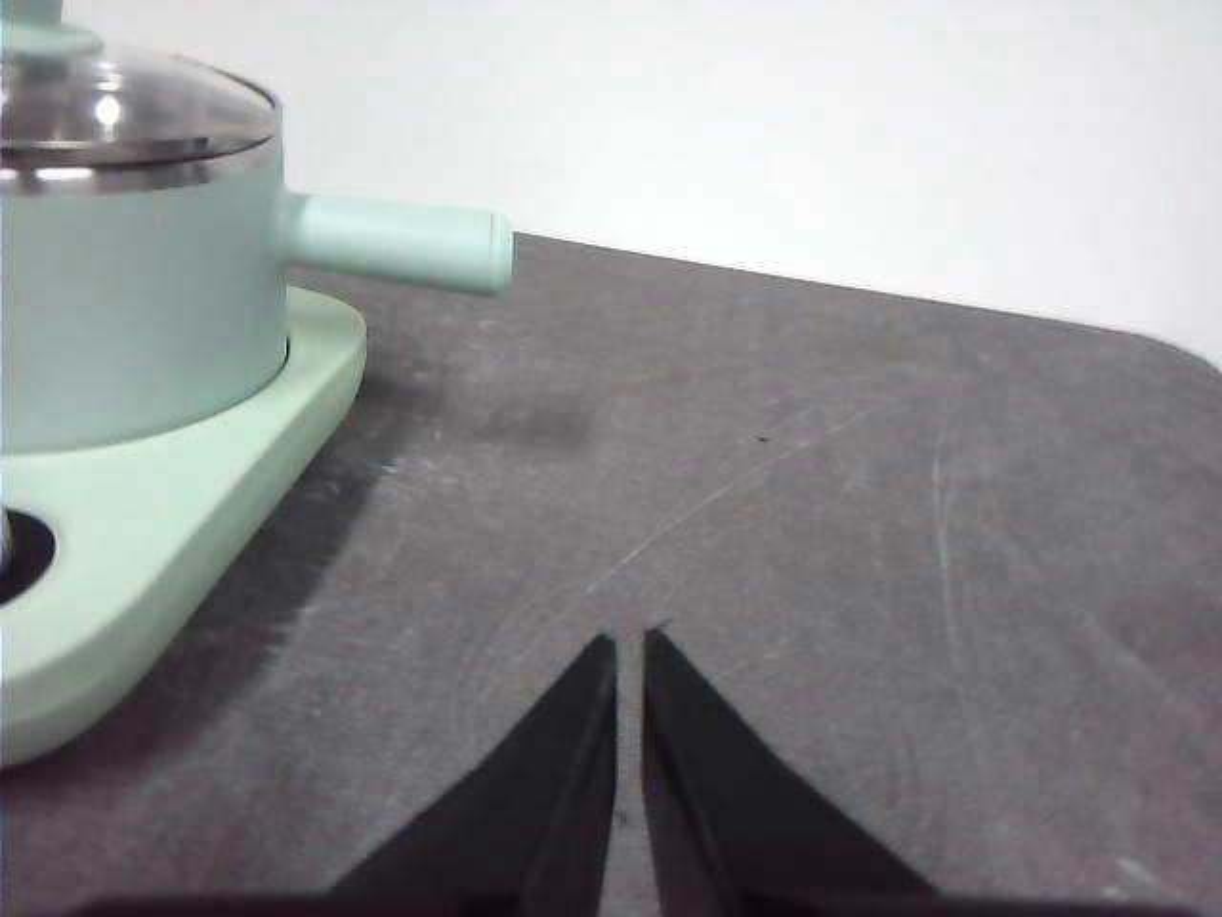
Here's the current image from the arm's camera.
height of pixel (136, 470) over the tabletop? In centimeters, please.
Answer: It's 6 cm up.
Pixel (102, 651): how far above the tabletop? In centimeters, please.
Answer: Its height is 5 cm.
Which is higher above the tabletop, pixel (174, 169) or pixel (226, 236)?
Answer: Pixel (174, 169) is higher.
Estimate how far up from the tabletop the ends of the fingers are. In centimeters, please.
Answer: The drop is 13 cm.
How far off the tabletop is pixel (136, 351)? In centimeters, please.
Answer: Its height is 9 cm.
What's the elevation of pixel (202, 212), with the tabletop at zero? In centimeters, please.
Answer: Its height is 13 cm.
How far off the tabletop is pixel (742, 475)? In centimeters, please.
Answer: Its height is 0 cm.
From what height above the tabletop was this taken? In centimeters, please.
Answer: It's 22 cm up.
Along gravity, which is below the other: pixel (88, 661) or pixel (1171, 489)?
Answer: Pixel (1171, 489) is lower.
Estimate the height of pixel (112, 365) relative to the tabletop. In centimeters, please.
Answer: Its height is 8 cm.
